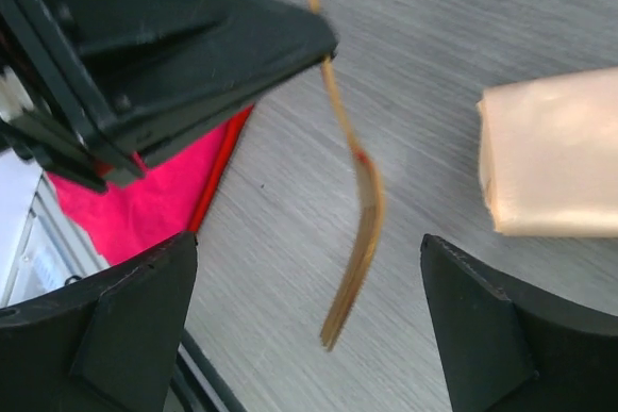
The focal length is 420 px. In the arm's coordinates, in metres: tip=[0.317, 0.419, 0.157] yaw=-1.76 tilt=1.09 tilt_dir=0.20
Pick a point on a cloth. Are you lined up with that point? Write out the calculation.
Cloth: at (566, 141)
Spot straight below the gripper: (436, 242)
Offset right in the picture ~ 0.075 m
Offset up in the picture ~ 0.050 m
Picture right, in the arm's axes = (cos(yaw), sin(yaw)) = (cos(-1.76), sin(-1.76)) = (-0.188, -0.982)
Picture up, in the arm's axes = (-sin(yaw), cos(yaw)) = (0.982, -0.188)
Move = offset right * picture right + offset up * picture up = 0.075 * (-0.188, -0.982) + 0.050 * (0.982, -0.188) = (0.035, -0.083) m
Target = tip + move = (0.317, 0.419) + (0.035, -0.083) = (0.352, 0.336) m
Length of the move = sqrt(0.035**2 + (-0.083)**2) = 0.090 m
Lined up (within 0.02 m)? 0.090 >= 0.02, so no
